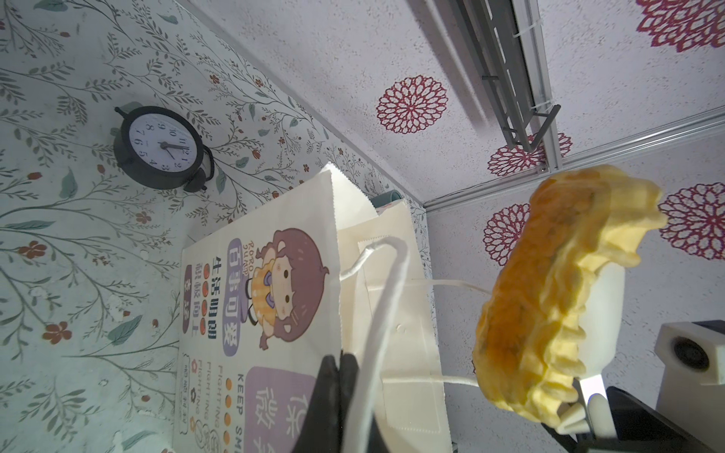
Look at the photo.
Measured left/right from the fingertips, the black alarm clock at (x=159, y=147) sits 21.8 cm left.
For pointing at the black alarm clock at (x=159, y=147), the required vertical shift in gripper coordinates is up.
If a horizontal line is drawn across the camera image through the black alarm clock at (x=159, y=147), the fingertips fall below it.
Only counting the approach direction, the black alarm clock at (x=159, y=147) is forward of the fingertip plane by 25.8 cm.
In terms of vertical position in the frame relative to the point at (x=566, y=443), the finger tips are further up.
